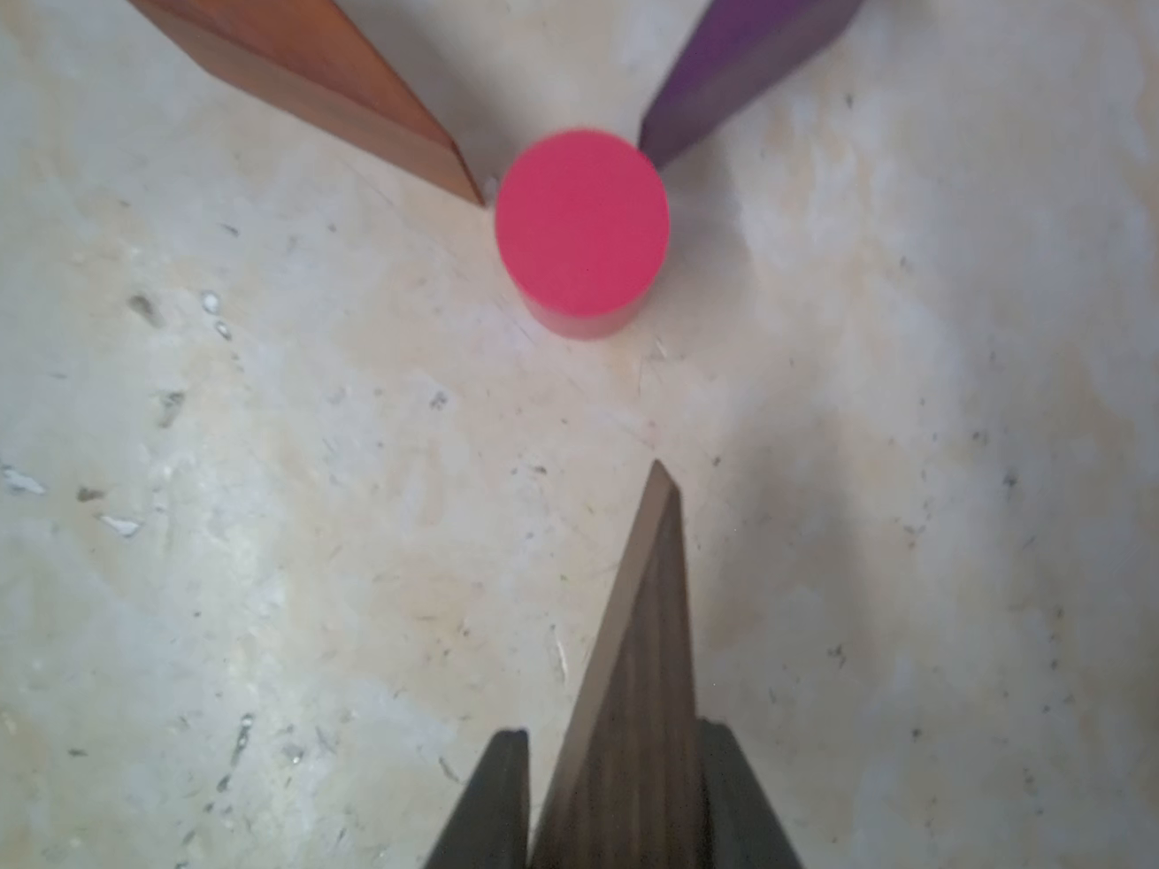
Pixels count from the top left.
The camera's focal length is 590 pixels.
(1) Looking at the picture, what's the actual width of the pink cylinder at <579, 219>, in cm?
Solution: 3.1
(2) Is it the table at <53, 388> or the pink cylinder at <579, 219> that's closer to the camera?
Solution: pink cylinder
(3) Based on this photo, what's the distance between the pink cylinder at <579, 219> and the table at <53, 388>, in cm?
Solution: 12.4
